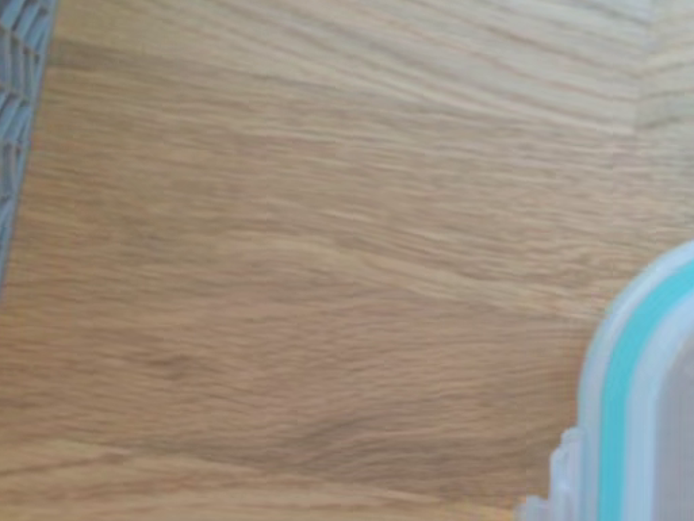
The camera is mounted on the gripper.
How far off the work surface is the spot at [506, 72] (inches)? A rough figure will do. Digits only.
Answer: 0
